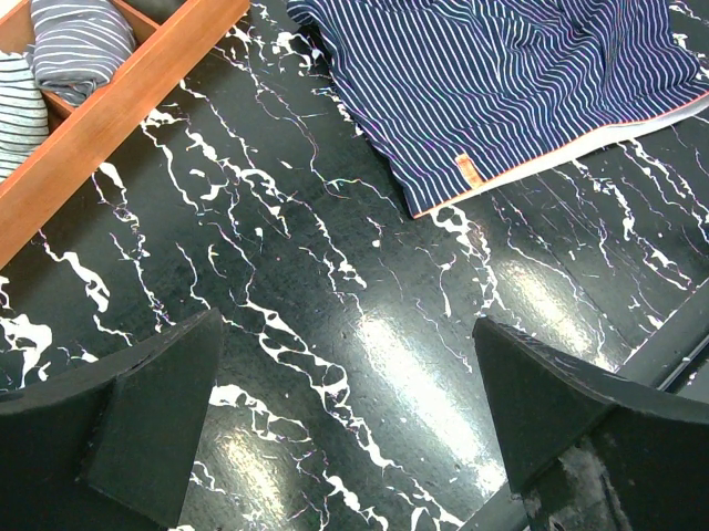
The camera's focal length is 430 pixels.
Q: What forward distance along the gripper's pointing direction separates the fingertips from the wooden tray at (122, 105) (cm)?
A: approximately 20.9 centimeters
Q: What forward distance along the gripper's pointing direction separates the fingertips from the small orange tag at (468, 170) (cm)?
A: approximately 20.7 centimeters
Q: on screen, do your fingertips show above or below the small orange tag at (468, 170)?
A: below
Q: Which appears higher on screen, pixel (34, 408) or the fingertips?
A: the fingertips
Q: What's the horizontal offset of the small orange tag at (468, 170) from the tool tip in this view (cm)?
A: 9.2 centimeters right
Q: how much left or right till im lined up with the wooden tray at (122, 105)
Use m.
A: 0.169 meters left
